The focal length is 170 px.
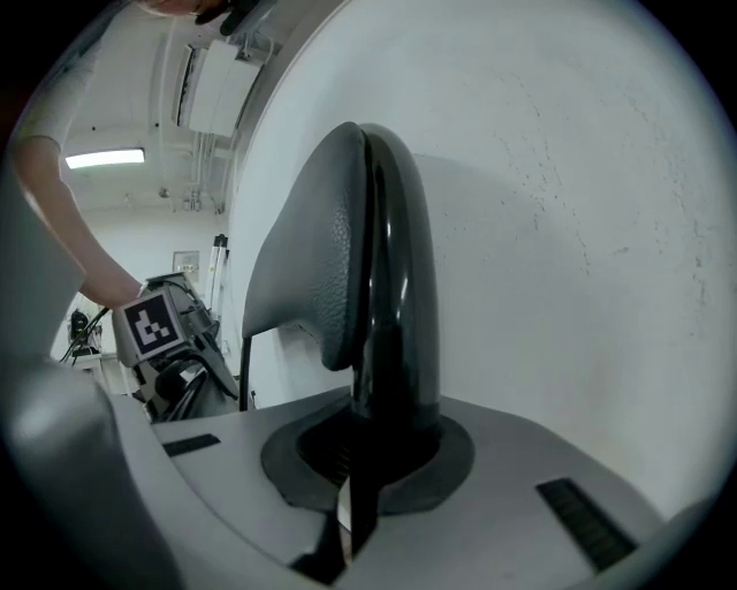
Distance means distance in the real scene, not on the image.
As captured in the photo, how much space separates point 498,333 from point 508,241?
2.28 inches

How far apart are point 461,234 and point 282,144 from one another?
1.915 ft

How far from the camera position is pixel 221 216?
2.415 m

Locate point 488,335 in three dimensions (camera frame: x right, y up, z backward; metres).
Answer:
(0.076, -0.026, -0.100)

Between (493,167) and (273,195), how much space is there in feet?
1.715

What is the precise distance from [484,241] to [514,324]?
0.182 ft

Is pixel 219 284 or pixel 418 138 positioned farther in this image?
pixel 219 284

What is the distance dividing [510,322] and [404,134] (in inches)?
7.06

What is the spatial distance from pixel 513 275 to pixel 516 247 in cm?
1.8

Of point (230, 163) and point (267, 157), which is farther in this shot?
point (230, 163)

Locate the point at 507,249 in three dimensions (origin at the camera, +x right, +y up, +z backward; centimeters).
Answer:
(8.3, 2.8, -8.9)

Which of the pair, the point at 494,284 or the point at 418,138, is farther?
the point at 418,138

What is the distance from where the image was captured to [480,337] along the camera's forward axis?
0.342ft

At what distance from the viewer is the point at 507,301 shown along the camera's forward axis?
9.2cm

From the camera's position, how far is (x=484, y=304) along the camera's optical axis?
0.335 feet

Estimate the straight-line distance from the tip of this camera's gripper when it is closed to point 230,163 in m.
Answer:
3.108

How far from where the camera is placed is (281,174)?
1.209 ft

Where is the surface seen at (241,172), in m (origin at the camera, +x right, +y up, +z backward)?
(-1.238, 1.171, -1.217)

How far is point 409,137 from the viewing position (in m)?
0.124

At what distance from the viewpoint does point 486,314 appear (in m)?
0.101

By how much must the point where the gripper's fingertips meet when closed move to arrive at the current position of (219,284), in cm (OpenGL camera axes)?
(-177.2, 19.1, -154.8)

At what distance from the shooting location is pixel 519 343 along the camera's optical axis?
0.087m

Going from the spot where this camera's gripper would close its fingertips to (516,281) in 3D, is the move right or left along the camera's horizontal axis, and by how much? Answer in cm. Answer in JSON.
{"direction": "right", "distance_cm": 9.4}

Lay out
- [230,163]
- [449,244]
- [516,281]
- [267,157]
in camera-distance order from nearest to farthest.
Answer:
[516,281] < [449,244] < [267,157] < [230,163]

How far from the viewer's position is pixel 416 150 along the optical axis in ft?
0.400

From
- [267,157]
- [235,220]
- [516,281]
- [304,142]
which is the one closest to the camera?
[516,281]
